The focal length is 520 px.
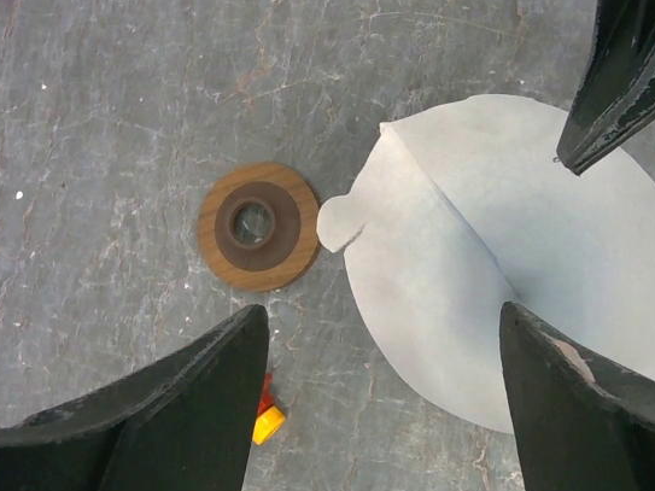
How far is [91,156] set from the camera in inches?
18.48

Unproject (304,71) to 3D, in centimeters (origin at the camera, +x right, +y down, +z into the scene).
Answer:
(-1.7, -14.0, 42.8)

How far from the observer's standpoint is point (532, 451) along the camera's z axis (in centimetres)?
10.9

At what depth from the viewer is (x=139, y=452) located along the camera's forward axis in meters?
0.075

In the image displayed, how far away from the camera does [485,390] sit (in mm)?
173

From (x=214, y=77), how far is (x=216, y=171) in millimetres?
81

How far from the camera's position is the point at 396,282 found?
0.565ft

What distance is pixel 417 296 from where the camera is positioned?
172 millimetres

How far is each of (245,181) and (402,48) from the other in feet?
0.529

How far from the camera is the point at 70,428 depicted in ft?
0.232

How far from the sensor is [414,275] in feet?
0.563

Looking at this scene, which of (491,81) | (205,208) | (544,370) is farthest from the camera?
(205,208)

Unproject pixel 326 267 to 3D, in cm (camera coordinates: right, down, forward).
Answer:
(0.0, 1.7, 40.4)

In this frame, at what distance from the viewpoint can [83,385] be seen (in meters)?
0.445

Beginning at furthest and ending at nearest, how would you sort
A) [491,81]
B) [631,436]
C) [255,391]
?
[491,81], [255,391], [631,436]

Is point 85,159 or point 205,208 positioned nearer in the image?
point 205,208

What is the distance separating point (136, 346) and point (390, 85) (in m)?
0.290

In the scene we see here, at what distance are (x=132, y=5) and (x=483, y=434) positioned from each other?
0.459 metres

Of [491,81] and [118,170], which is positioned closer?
[491,81]

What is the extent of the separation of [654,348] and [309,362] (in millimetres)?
276

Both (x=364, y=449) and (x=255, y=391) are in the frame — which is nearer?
(x=255, y=391)

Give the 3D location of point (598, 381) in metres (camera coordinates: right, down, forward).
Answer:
(0.046, 0.023, 0.084)

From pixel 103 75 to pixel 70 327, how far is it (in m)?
0.217
